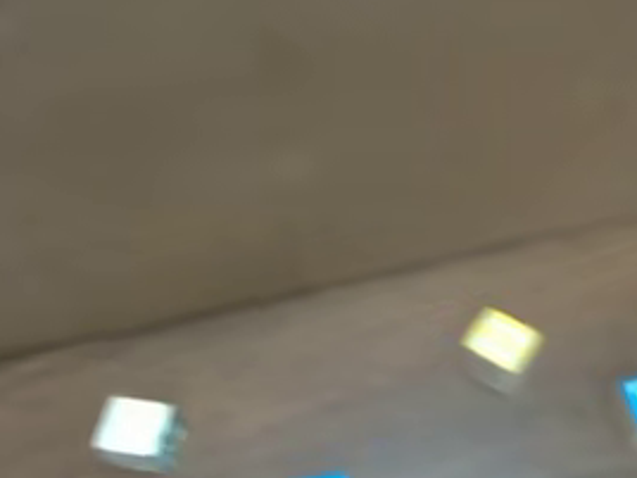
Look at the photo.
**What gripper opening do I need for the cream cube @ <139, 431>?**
4.3 cm

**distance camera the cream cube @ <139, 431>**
40.8 cm

